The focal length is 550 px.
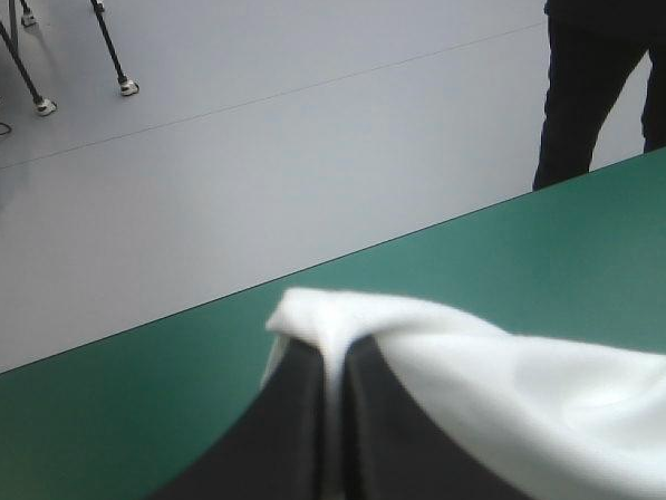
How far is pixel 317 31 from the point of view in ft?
7.89

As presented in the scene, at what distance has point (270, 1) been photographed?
263.2cm

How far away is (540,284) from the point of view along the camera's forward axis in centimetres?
64.2

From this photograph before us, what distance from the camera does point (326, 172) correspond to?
1774 millimetres

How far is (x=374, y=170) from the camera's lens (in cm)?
176.8

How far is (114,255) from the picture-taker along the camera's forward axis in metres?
1.59

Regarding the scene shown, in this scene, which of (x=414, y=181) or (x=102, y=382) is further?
(x=414, y=181)

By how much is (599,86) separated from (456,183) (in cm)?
63.9

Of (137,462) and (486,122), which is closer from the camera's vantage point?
(137,462)

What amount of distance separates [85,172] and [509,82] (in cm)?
155.0

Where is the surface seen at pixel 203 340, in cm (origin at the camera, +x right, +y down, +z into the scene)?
(-15.0, 10.5, 64.7)

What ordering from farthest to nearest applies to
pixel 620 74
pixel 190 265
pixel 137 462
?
pixel 190 265 > pixel 620 74 > pixel 137 462

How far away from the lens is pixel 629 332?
1.949 feet

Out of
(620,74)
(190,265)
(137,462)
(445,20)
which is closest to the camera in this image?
(137,462)

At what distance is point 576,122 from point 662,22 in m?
0.35

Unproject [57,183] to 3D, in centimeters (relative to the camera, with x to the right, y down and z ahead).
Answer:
(-90.6, -22.0, 181.8)

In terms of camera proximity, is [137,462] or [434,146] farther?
[434,146]

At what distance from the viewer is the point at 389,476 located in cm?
6.7

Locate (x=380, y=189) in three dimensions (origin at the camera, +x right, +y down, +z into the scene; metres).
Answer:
(0.149, -0.190, 1.707)

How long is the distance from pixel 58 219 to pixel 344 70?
1183mm

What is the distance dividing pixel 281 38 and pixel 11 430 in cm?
212.1

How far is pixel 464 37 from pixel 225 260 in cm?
145.5

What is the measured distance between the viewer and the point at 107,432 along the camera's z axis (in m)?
0.58
